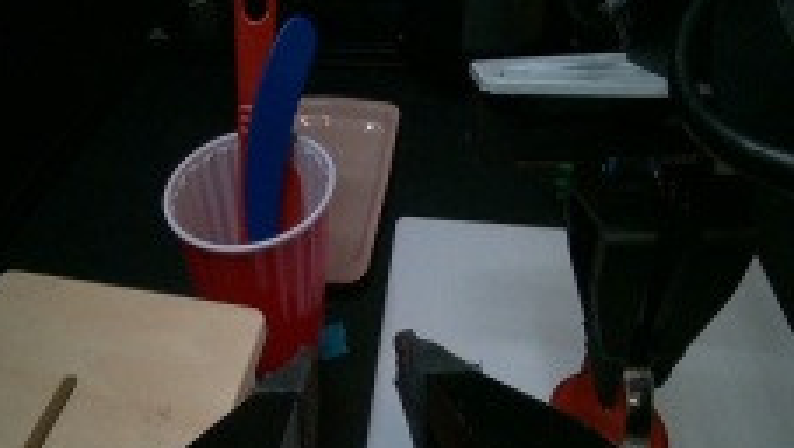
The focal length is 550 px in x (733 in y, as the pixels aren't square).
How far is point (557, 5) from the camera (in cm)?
57.9
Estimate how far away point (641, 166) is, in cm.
20.9
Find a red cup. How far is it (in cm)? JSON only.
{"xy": [281, 278], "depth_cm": 28.7}
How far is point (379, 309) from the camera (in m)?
0.395
